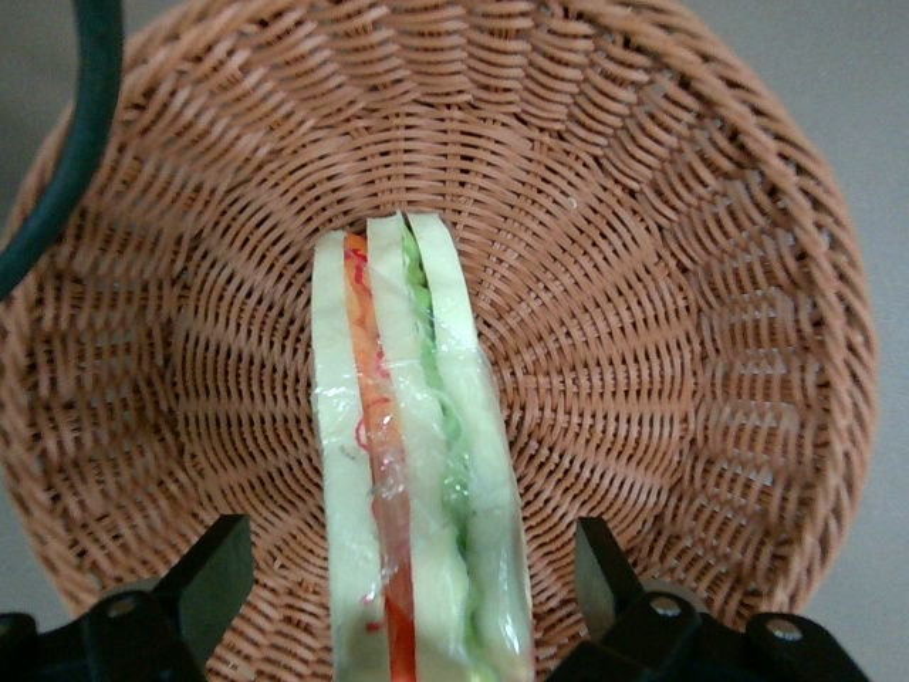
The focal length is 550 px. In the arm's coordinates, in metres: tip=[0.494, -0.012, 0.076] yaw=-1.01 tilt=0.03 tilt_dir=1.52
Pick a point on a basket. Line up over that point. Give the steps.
Basket: pixel (655, 235)
Spot straight below the gripper: (417, 524)
Error right in the picture ~ 0.087 m
Error up in the picture ~ 0.087 m
Picture right, in the arm's axes = (cos(yaw), sin(yaw)) = (cos(-1.01), sin(-1.01)) = (0.532, -0.847)
Picture up, in the arm's axes = (-sin(yaw), cos(yaw)) = (0.847, 0.532)
Move = error right * picture right + error up * picture up = 0.087 * (0.532, -0.847) + 0.087 * (0.847, 0.532) = (0.120, -0.027) m
New position = tip + move = (0.494, -0.012) + (0.120, -0.027) = (0.614, -0.039) m
Length of the move = sqrt(0.120**2 + (-0.027)**2) = 0.123 m
Already lined up (within 0.02 m)? 0.123 >= 0.02, so no
